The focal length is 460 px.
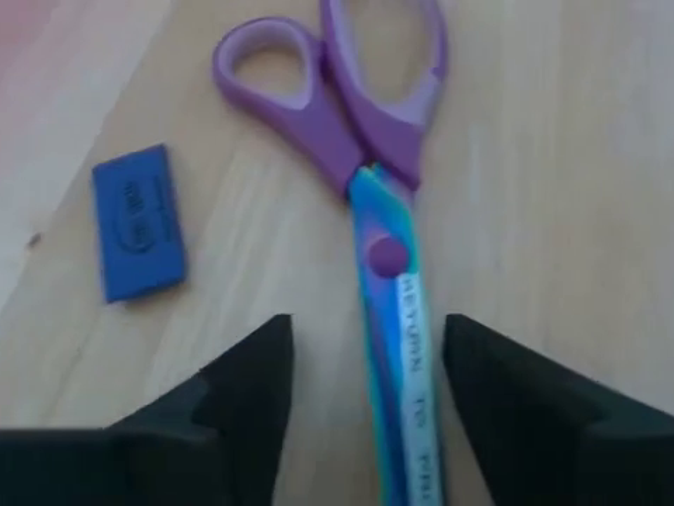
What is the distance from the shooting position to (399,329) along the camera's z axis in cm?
10.7

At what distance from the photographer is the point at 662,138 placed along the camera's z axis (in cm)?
13.0

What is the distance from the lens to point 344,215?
0.415 ft

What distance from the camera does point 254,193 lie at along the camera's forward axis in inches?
5.18

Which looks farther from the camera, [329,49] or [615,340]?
[329,49]

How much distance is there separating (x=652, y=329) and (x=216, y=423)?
0.104 meters

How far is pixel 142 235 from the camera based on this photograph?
0.121m

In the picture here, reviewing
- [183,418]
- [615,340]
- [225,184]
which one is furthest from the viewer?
[225,184]

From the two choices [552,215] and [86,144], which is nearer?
[552,215]

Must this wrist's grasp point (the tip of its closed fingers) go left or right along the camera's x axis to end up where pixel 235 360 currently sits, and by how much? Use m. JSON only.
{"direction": "left", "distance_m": 0.027}

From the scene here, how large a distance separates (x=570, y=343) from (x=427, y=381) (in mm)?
37

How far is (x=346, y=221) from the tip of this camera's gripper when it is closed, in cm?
3.4

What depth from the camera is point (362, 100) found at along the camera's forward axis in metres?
0.130

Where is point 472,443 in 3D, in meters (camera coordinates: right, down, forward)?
(0.027, 0.039, 0.092)

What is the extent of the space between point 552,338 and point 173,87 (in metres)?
0.137

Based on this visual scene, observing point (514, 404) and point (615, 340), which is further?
point (615, 340)

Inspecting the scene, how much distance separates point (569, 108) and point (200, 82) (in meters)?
0.117

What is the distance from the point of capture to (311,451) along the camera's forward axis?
0.102 metres

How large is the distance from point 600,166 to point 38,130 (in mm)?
174

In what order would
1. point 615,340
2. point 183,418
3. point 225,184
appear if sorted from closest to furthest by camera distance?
point 183,418 < point 615,340 < point 225,184

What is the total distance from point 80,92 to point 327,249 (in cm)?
10.5

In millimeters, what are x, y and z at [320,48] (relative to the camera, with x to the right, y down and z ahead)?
(-5, -65, 144)

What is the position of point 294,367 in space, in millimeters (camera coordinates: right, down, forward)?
(-10, 28, 109)

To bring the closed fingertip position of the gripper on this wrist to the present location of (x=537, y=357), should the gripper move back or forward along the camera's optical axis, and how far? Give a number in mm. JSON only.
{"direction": "back", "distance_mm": 28}

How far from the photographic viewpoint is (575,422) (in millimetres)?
60

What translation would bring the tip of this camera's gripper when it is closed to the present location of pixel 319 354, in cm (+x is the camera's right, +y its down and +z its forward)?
(-1.3, 0.5, 0.2)

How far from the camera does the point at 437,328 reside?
0.112 meters
